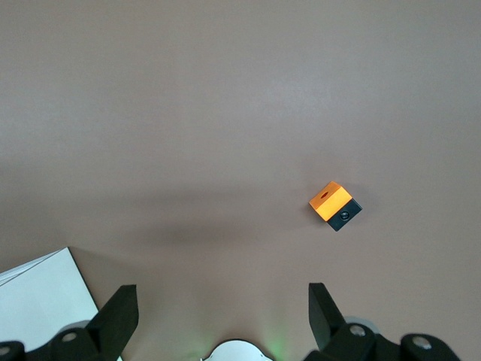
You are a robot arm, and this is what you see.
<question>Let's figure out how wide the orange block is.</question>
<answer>approx. 7 centimeters</answer>
